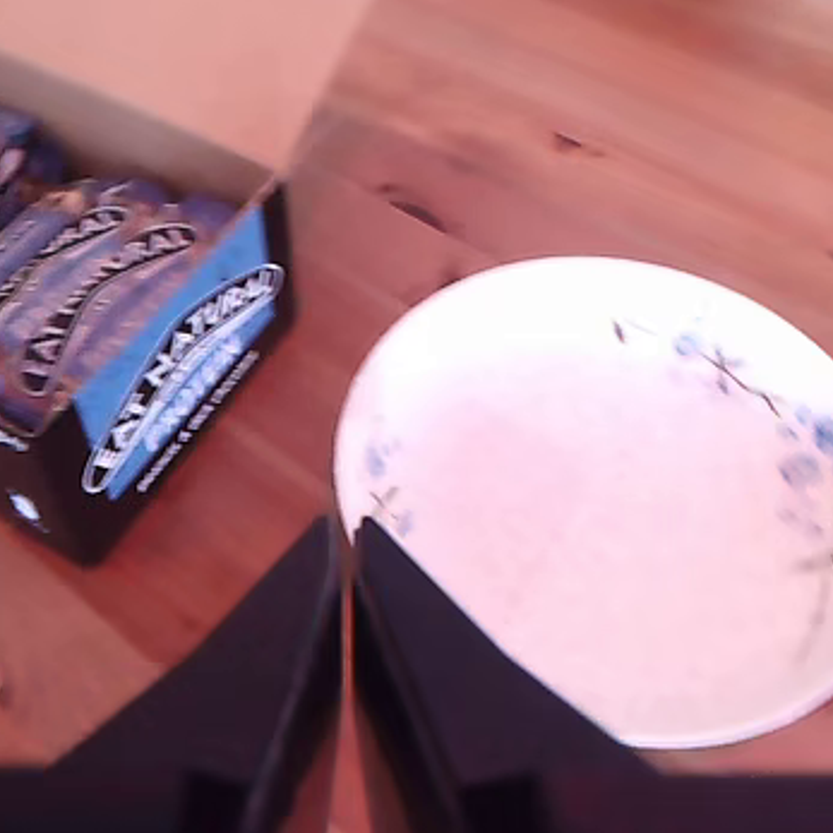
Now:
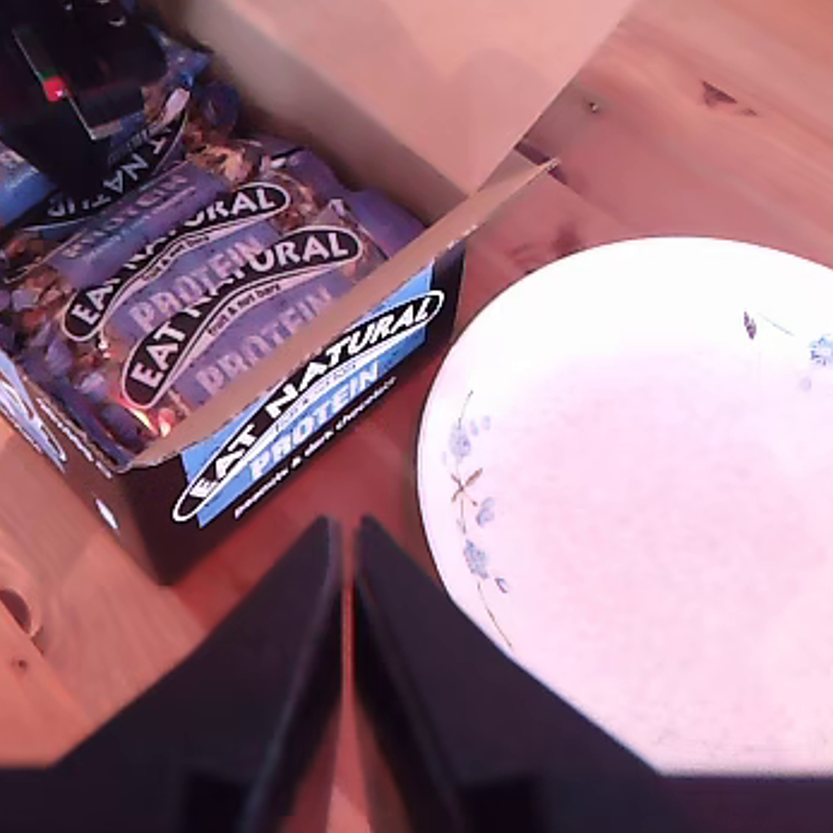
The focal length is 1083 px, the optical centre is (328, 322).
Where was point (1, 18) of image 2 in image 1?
moved
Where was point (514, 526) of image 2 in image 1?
[434, 533]
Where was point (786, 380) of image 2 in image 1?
[656, 374]
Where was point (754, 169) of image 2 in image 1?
[608, 200]
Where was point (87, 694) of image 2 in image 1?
[52, 744]
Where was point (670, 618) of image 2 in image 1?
[583, 595]
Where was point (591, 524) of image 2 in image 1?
[503, 522]
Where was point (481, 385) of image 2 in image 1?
[388, 410]
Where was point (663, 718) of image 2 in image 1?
[588, 685]
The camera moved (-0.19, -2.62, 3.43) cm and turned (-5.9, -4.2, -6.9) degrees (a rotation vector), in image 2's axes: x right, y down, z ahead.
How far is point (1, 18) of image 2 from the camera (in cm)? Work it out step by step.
Same point in image 1: it moved, so can't triangulate
Estimated depth ≈ 32.4 cm
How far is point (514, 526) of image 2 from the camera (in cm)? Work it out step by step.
Same point in image 1: (434, 533)
Lens distortion: small
With the camera's turn undone = (434, 533) rotated by (5.9, 4.2, 6.9) degrees = (493, 437)
Parallax in y = 437 - 526 = -89 px
Pixels from centre = 437 - 322 = 115 px
Depth = (focal length * move down - pixels from centre * move ahead) / parallax = (1083 * (-2.62) - 115 * 3.43) / (-89) = (-2837.46 - 394.45) / (-89) = -3231.91 / (-89) = 36.3 cm
